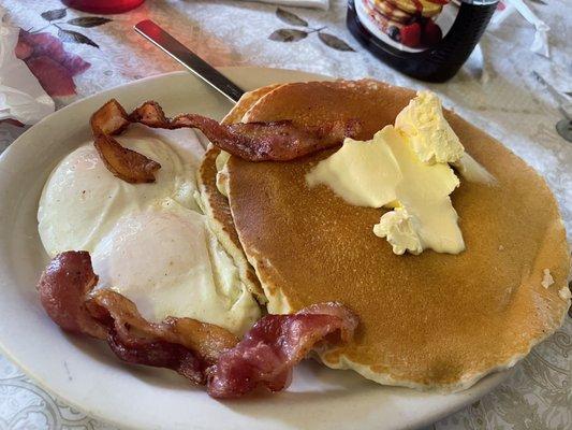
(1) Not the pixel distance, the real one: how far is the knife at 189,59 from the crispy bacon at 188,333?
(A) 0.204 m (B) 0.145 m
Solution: A
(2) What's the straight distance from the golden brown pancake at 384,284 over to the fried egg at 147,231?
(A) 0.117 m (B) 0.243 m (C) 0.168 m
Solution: A
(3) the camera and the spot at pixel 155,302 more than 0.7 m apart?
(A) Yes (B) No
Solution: B
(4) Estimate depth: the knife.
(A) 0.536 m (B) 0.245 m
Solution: A
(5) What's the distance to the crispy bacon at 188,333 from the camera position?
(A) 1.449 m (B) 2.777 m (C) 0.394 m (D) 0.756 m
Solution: C
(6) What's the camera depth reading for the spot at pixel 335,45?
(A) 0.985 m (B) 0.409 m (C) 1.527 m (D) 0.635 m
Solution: D
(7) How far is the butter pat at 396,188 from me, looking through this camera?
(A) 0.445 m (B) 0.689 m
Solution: A
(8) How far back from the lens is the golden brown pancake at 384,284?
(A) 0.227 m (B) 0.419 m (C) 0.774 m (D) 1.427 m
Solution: B
